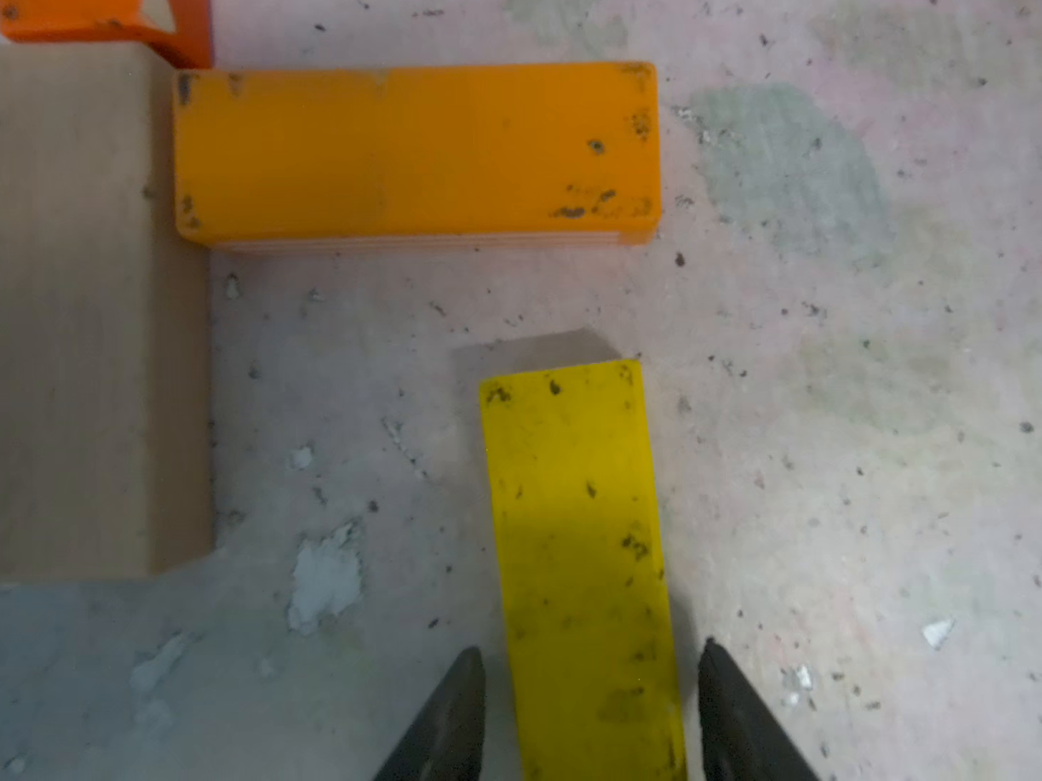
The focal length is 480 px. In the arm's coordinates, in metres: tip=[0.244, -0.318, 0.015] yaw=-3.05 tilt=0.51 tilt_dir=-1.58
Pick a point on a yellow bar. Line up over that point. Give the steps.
Yellow bar: pixel (580, 516)
Spot straight below the gripper: (591, 652)
Error right in the image ≈ -0.003 m
Error up in the image ≈ 0.027 m
Image right, in the arm's axes = (cos(yaw), sin(yaw)) = (cos(-3.05), sin(-3.05)) = (-0.996, -0.091)
Image up, in the arm's axes = (-sin(yaw), cos(yaw)) = (0.091, -0.996)
Move = error right × image right + error up × image up = -0.003 × (-0.996, -0.091) + 0.027 × (0.091, -0.996) = (0.005, -0.027) m
New position = tip + move = (0.244, -0.318) + (0.005, -0.027) = (0.249, -0.345) m
Distance to move = √(0.005² + (-0.027)²) = 0.027 m
Already lined up (within 0.02 m)? 0.027 ≥ 0.02, so no
